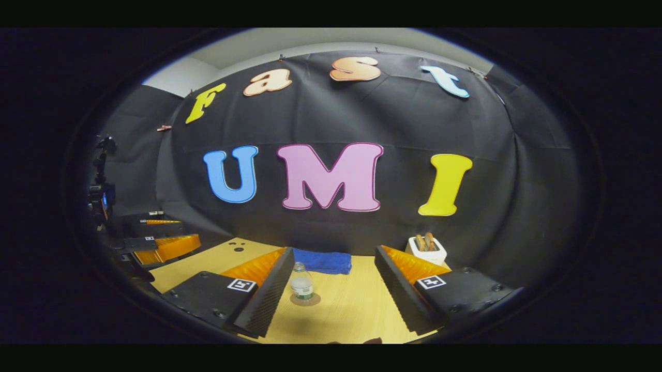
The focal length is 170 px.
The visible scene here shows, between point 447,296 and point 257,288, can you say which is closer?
point 447,296

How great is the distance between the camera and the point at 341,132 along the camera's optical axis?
2.070ft

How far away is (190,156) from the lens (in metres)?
0.702

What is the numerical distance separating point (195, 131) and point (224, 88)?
0.321 m

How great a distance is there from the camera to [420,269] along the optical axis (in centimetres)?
9.7

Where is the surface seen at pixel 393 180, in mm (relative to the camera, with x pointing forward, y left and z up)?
(660, -274, 103)

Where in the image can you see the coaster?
[306, 299]

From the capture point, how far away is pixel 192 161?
71.4cm

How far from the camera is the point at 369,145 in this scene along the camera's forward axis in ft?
2.053

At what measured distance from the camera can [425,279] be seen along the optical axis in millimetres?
78

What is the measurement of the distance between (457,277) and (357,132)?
66.5 centimetres

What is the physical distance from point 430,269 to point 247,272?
0.126m

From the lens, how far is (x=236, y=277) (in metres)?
0.089

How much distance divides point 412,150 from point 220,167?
906 mm

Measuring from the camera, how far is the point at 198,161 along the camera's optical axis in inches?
28.28

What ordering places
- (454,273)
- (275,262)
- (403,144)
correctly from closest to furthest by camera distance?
(454,273), (275,262), (403,144)

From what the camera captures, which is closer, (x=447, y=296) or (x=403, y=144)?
(x=447, y=296)

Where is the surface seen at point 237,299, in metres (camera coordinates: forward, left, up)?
(0.061, 0.043, -0.053)
